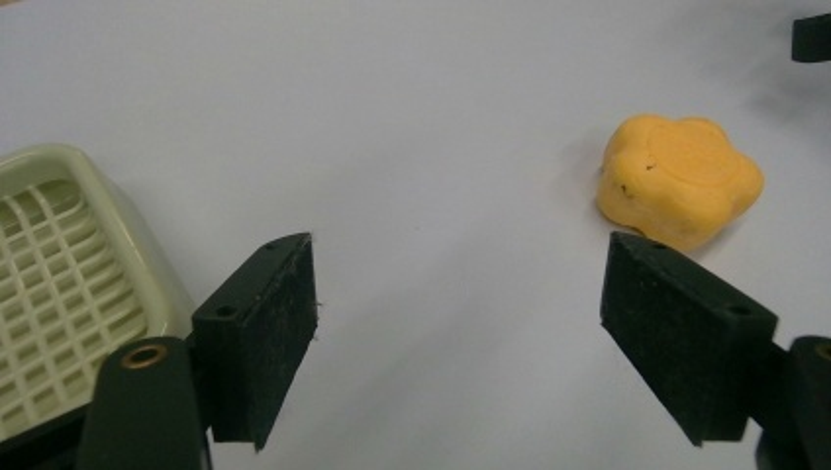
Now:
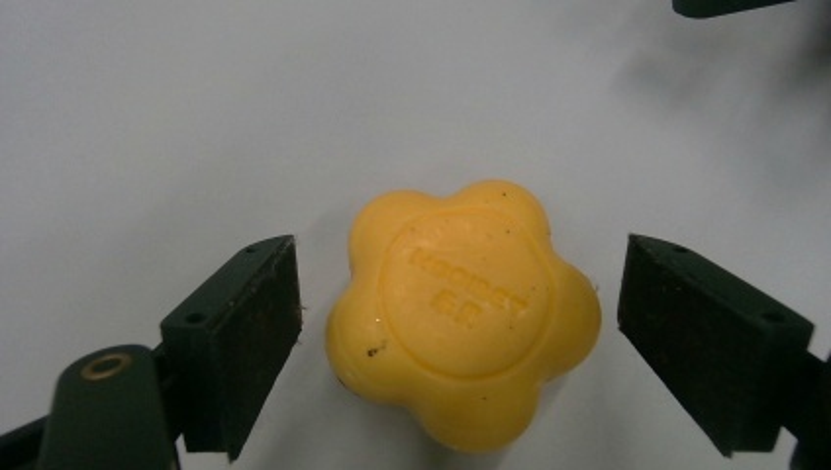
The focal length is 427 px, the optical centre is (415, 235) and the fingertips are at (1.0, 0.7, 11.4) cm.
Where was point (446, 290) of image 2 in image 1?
[684, 151]
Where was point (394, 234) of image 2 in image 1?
[652, 127]
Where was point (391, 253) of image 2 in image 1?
[651, 134]
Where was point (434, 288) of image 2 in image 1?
[677, 149]
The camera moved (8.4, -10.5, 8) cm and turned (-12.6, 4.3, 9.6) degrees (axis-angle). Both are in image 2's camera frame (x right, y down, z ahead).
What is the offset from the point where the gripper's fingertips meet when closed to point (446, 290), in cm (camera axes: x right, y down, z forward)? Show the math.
Match in image 1: (684, 151)
Lens distortion: small
Corrected for the turn = (684, 151) rotated by (12.6, -4.3, -9.6) degrees = (635, 10)
Disparity in y = 10 - 290 = -280 px
Pixels from centre = 10 - 235 = -225 px
Depth = (focal length · move down - pixels from centre · move ahead) / disparity = (427 · (-10.5) - (-225) · 8) / (-280) = (-4483.5 - (-1800)) / (-280) = -2683.5 / (-280) = 9.6 cm
Right of the camera = (x - centre x) · depth / focal length = (446 - 415) · 9.6 / 427 = 0.7 cm
Down from the camera = (y - centre y) · depth / focal length = (290 - 235) · 9.6 / 427 = 1.2 cm
Offset = (right, down, depth) - fingertips = (0.7, 1.2, 9.6) - (1.0, 0.7, 11.4) = (-0.3, 0.5, -1.8) cm
Is that point where the fingertips would close? yes
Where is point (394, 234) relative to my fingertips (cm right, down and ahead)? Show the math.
Match in image 1: (652, 127)
Lens distortion: small
Corrected for the turn = (652, 127) rotated by (12.6, -4.3, -9.6) degrees = (601, -13)
Disparity in y = -13 - 234 = -247 px
Pixels from centre = -13 - 235 = -248 px
Depth = (focal length · move down - pixels from centre · move ahead) / disparity = (427 · (-10.5) - (-248) · 8) / (-247) = (-4483.5 - (-1984)) / (-247) = -2499.5 / (-247) = 10.1 cm
Right of the camera = (x - centre x) · depth / focal length = (394 - 415) · 10.1 / 427 = -0.5 cm
Down from the camera = (y - centre y) · depth / focal length = (234 - 235) · 10.1 / 427 = 0.0 cm
Offset = (right, down, depth) - fingertips = (-0.5, 0.0, 10.1) - (1.0, 0.7, 11.4) = (-1.5, -0.7, -1.3) cm
Is that point where the fingertips would close? maybe
